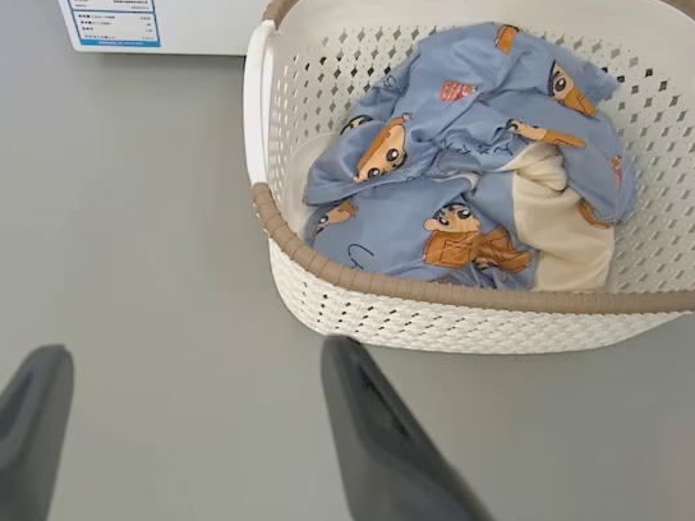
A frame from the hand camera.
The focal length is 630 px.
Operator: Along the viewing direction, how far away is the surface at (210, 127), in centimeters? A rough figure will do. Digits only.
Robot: 46
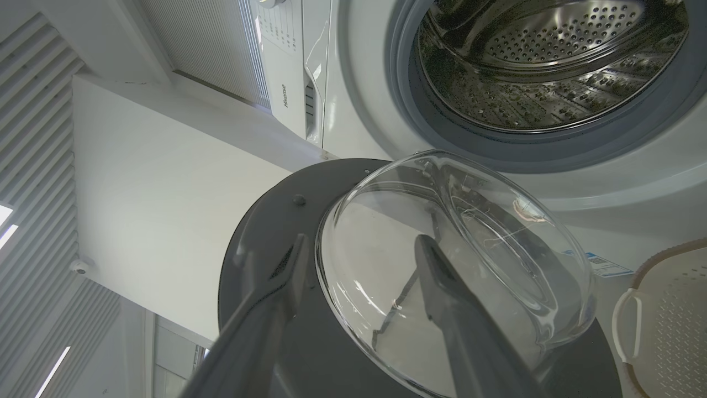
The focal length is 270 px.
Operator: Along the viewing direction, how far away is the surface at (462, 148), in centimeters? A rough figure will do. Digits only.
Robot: 41
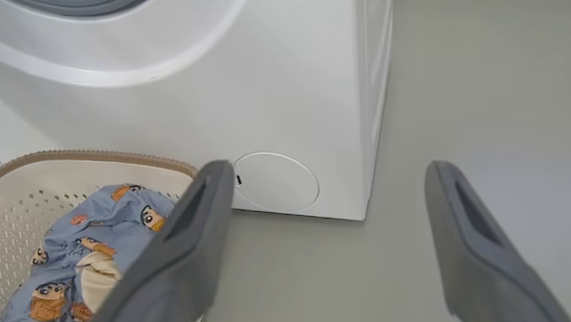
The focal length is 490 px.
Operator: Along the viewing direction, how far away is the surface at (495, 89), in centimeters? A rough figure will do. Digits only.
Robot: 75
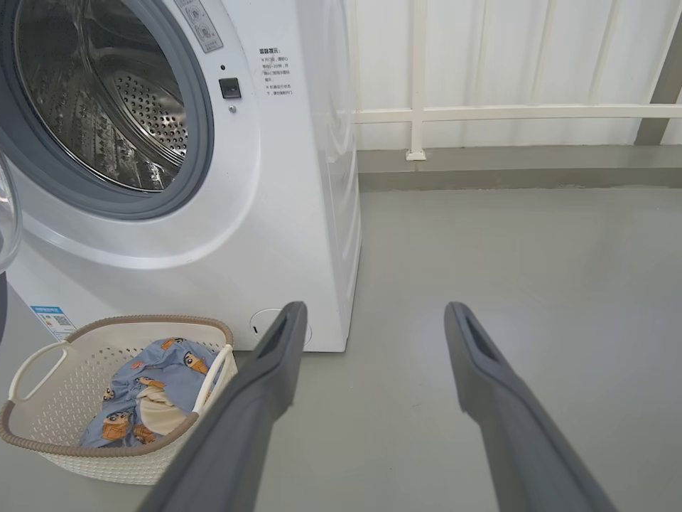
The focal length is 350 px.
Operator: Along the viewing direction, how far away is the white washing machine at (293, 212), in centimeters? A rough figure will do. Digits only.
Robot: 45
